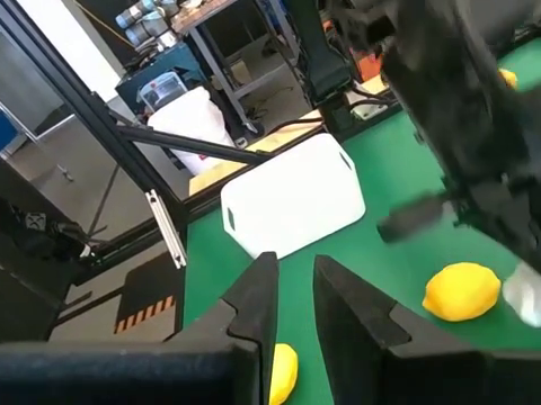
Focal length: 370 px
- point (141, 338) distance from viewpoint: 71.5 inches
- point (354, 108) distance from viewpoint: 27.4 inches
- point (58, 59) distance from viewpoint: 21.1 inches
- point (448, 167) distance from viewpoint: 10.5 inches
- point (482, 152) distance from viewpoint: 9.6 inches
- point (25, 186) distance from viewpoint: 108.6 inches
